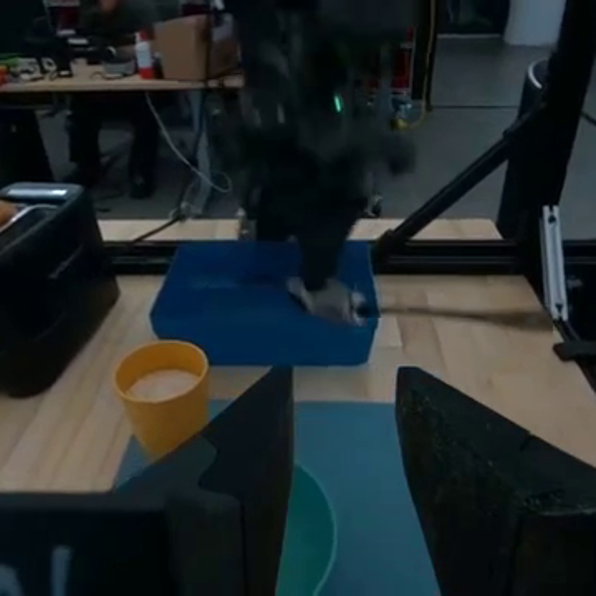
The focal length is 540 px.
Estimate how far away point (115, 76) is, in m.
2.864
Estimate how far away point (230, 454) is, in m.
0.068
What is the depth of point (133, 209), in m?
3.262
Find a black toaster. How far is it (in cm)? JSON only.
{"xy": [12, 297], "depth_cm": 53.3}
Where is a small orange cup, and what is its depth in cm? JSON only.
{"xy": [171, 419], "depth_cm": 44.7}
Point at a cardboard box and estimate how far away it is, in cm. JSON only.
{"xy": [181, 33], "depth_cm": 259.1}
